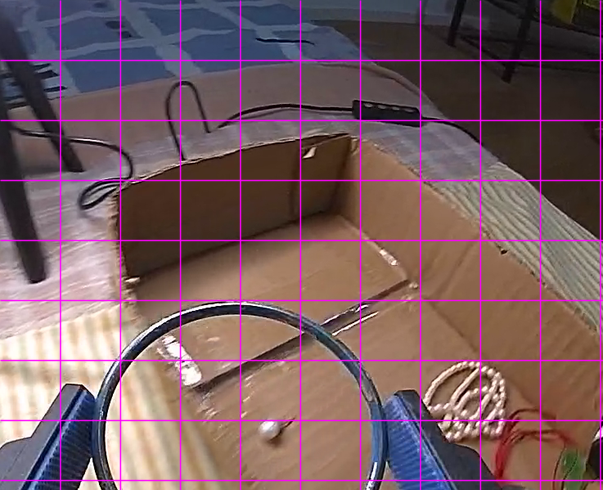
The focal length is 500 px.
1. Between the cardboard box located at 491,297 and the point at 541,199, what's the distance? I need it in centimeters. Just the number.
19
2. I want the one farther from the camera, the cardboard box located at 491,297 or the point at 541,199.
point at 541,199
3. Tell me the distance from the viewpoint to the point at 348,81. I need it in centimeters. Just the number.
54
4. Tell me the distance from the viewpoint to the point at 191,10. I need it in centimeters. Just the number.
72
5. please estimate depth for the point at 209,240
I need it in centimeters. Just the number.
29
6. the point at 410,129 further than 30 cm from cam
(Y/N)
Y
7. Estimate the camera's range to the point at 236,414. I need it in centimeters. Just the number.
22
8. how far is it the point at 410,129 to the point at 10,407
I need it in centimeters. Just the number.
41
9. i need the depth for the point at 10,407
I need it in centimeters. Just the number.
20
